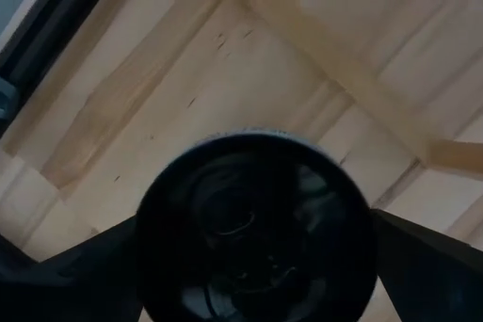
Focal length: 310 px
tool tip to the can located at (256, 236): 2.9 cm
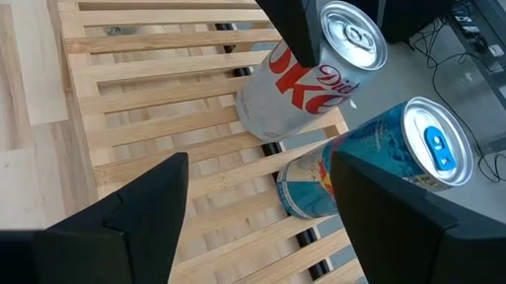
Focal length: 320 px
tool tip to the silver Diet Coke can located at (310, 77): 10.8 cm
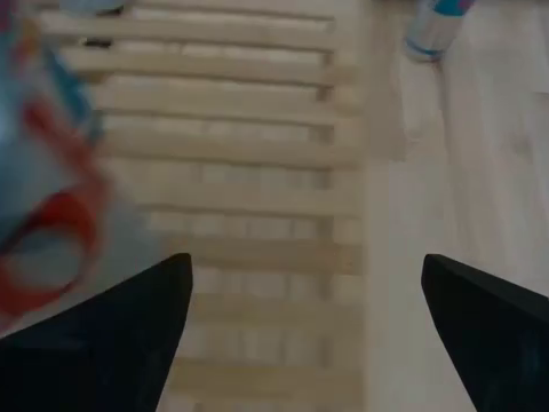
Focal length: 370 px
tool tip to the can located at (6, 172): 8.8 cm
